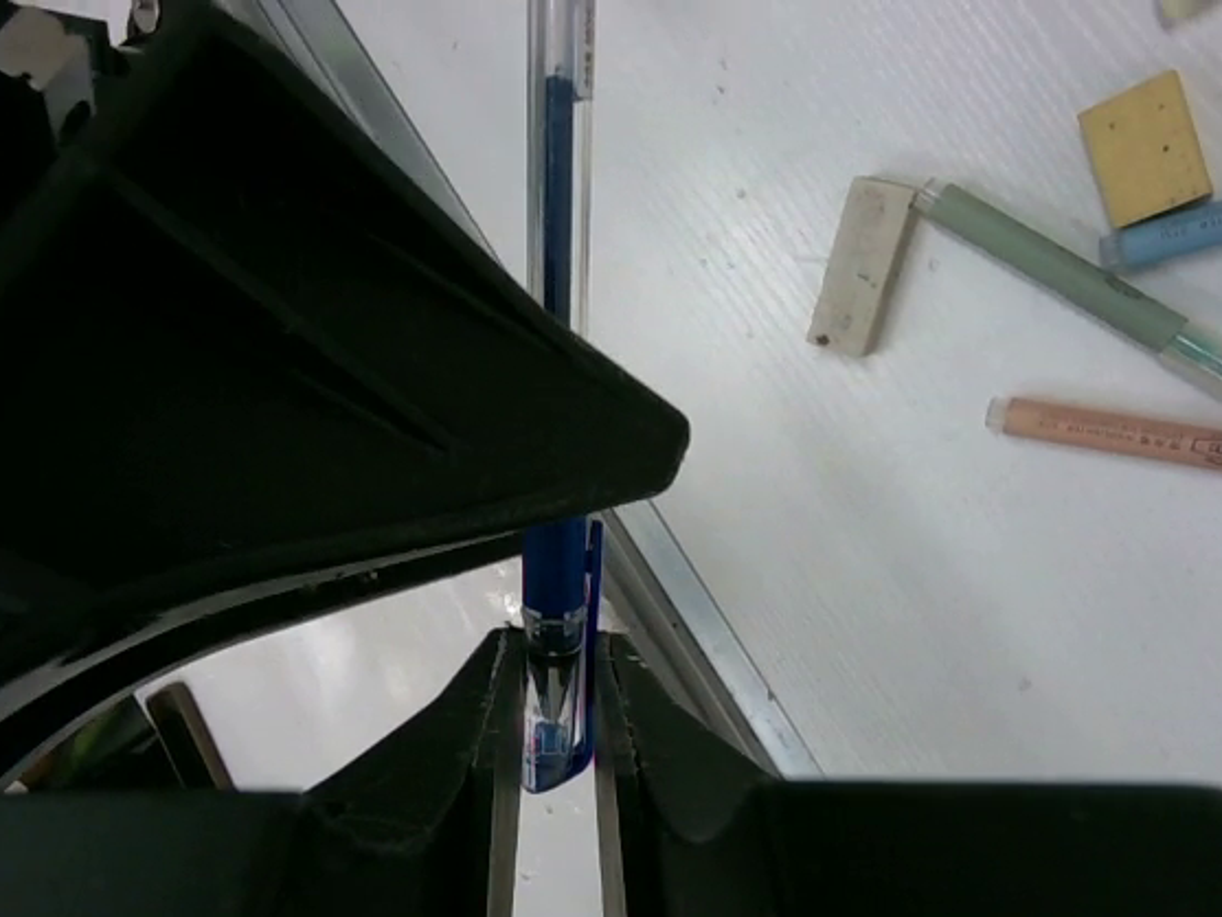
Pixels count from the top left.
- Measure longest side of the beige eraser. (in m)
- approximately 0.054 metres
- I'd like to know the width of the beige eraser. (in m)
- approximately 0.021 metres
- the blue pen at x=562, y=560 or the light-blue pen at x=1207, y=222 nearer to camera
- the blue pen
